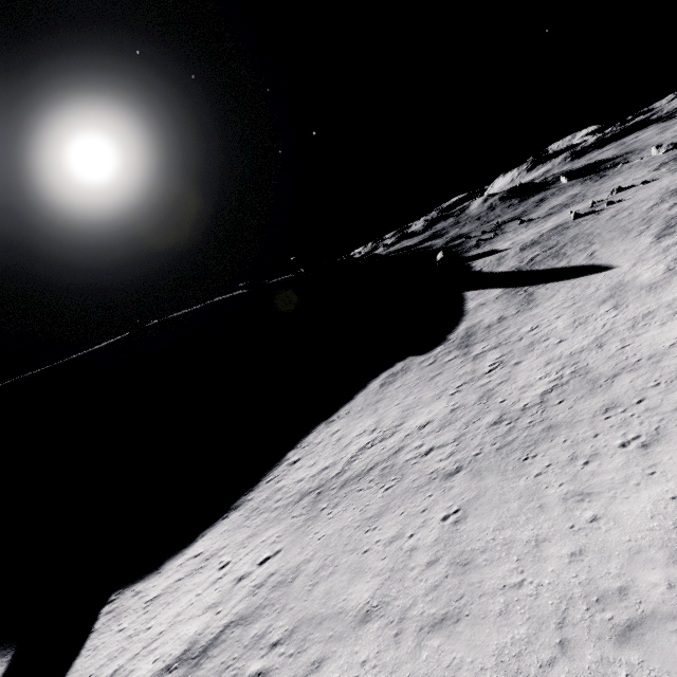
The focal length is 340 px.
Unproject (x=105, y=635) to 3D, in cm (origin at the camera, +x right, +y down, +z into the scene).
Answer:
(-1246, 1585, 1808)

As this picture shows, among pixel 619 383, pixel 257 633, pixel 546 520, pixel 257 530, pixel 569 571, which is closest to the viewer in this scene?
pixel 569 571

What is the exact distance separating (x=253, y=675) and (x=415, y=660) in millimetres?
5693

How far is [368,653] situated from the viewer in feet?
30.6

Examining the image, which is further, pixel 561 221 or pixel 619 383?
pixel 561 221

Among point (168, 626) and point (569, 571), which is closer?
point (569, 571)

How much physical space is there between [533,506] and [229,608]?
43.4ft

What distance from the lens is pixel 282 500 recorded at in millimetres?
21578

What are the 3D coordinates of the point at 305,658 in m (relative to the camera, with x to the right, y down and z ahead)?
(-1.01, 9.65, 10.21)

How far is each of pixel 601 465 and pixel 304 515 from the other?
547 inches

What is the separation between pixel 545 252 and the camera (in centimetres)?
4422

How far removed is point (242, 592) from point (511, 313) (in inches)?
1223

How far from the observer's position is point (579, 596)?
7973 mm

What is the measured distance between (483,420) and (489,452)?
9.76 ft

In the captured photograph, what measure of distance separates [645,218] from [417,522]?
42094 millimetres

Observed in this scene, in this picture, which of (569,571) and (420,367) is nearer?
(569,571)

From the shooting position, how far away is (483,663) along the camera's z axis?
7.66 m

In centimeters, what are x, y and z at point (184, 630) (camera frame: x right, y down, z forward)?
(-679, 1290, 1493)

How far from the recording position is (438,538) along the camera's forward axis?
11.8m

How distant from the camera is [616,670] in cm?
650

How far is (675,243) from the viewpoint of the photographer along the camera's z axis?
88.2ft

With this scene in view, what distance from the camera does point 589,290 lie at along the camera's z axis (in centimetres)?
2831

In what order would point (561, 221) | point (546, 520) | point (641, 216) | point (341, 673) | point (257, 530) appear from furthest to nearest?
1. point (561, 221)
2. point (641, 216)
3. point (257, 530)
4. point (546, 520)
5. point (341, 673)
